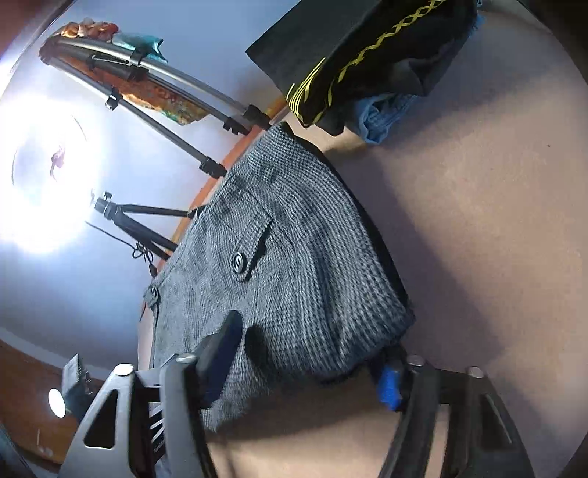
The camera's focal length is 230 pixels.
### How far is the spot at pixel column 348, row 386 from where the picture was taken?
11.3 cm.

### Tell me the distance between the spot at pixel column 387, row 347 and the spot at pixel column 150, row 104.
42.9 cm.

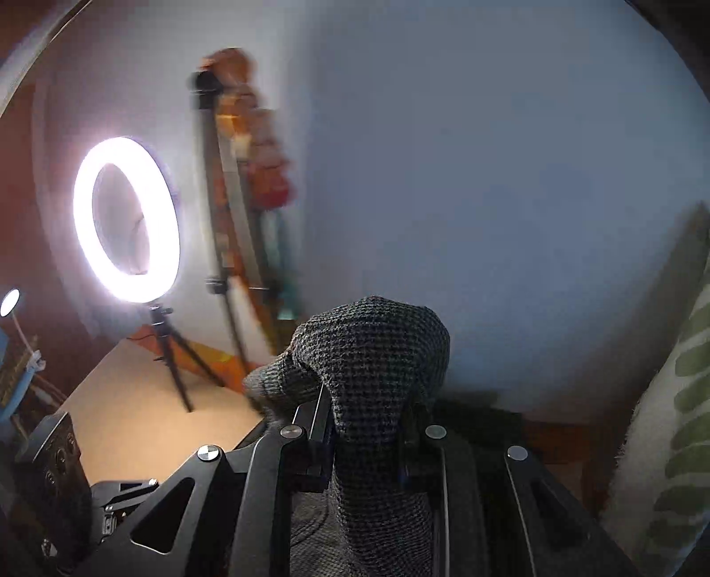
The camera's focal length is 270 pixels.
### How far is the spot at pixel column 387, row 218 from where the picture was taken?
25.6 cm.

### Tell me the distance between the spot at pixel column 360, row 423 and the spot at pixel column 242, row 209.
19.6 cm.

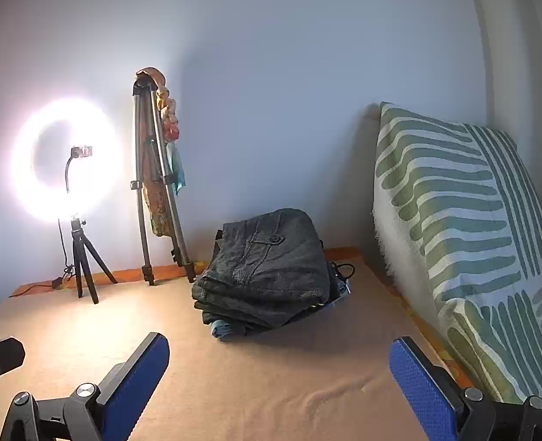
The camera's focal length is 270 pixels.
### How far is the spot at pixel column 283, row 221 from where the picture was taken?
58.0 cm.

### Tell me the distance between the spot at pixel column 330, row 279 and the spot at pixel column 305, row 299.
8.8 cm.

